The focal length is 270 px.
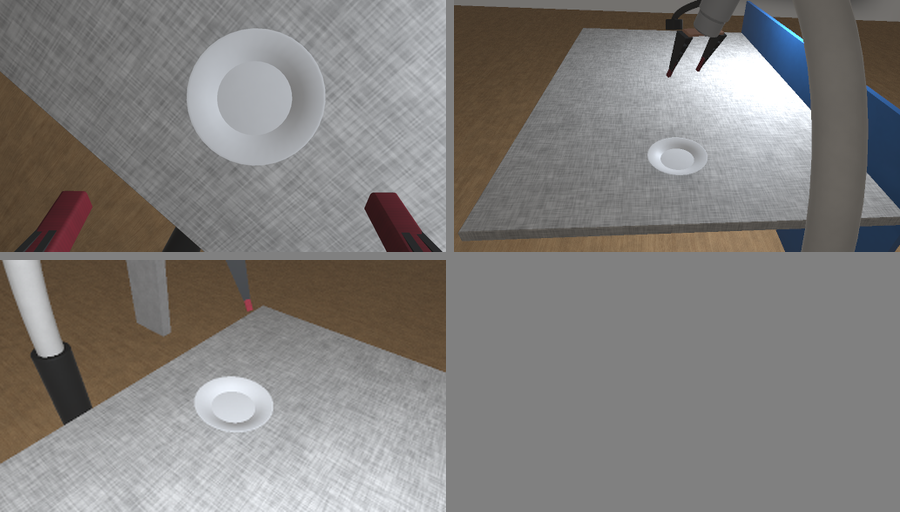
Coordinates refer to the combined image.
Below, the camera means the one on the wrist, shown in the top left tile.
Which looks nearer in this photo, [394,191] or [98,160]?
[394,191]

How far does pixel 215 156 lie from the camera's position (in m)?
0.368

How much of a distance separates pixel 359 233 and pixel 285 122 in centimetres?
18.3

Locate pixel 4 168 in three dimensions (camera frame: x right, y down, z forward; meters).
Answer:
(-0.984, 0.191, 1.217)

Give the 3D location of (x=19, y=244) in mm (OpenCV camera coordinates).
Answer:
(-989, 576, 1312)

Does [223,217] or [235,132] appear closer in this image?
[235,132]

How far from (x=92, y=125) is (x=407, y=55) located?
41.0 cm

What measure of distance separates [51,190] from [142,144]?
1.086 metres

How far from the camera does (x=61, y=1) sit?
1.148 feet

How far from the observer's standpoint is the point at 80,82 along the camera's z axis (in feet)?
1.224

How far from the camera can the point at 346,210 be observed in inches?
14.07

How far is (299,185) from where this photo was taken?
359 millimetres

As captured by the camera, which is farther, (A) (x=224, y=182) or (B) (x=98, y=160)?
(B) (x=98, y=160)

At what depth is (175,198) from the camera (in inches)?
15.49

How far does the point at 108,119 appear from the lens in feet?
1.245

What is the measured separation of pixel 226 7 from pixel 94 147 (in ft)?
0.878

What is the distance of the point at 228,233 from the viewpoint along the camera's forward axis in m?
0.393

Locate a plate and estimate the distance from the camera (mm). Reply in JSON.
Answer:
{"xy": [255, 96], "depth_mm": 337}
